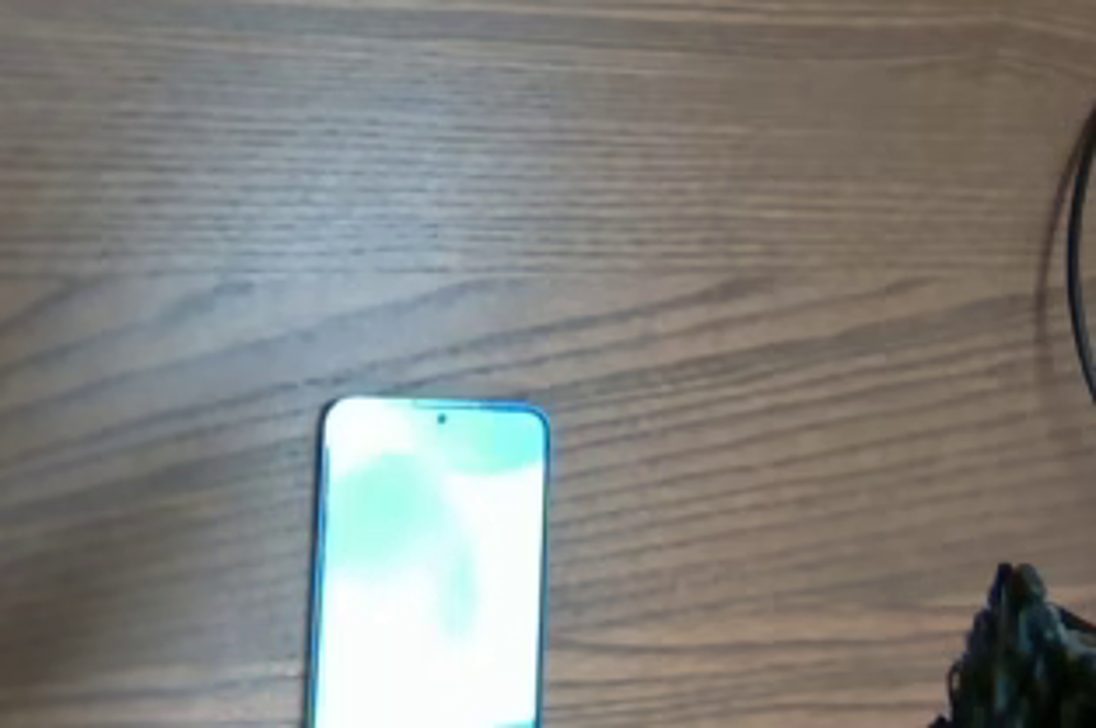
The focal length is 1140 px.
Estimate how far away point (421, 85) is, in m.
0.389
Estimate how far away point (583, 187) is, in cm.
40.0
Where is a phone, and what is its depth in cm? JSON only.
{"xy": [432, 467], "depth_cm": 36.6}
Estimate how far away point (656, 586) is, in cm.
39.2
